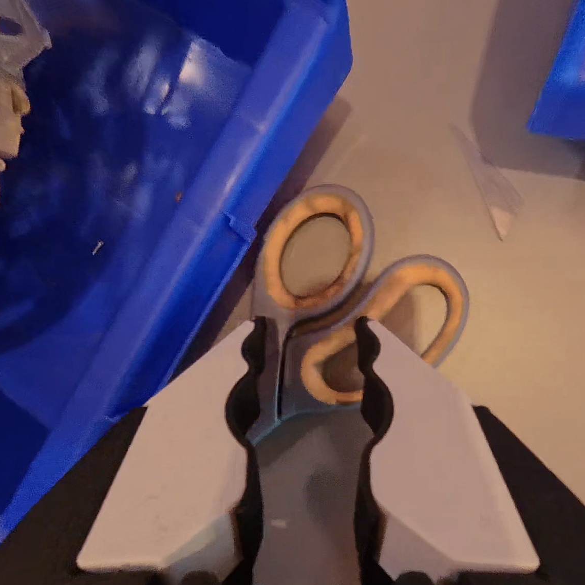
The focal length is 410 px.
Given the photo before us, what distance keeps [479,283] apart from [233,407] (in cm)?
11.0

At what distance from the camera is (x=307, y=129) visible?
0.475ft

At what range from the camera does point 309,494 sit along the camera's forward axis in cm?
16.3

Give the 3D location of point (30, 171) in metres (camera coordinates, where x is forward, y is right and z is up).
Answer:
(0.205, -0.118, 0.051)

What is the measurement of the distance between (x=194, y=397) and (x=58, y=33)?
0.623 ft

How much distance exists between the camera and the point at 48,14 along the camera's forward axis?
0.678 ft

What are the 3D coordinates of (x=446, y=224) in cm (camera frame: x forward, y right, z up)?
(16.2, 5.9, 2.4)

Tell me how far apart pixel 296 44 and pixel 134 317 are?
3.56 inches

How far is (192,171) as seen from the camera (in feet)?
0.608

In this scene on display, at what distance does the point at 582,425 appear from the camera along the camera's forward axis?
141mm

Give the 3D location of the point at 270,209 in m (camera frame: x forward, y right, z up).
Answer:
(0.180, -0.008, 0.032)

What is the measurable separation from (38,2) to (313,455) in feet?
0.748

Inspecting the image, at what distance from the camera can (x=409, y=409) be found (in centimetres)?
8.8

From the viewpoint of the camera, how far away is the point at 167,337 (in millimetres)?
139

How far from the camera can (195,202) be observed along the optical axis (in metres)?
0.130

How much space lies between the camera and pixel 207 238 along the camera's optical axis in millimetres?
129
